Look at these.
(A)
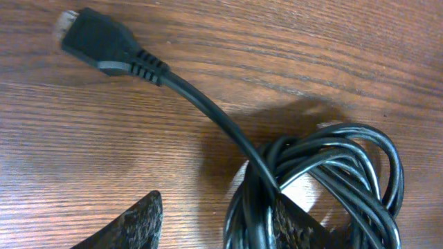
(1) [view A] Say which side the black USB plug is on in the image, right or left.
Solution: left
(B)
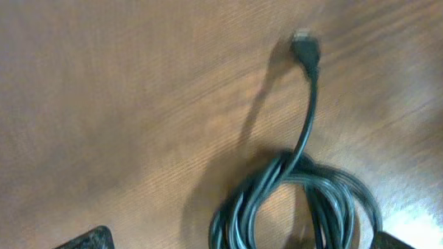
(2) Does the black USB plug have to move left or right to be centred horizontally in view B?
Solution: left
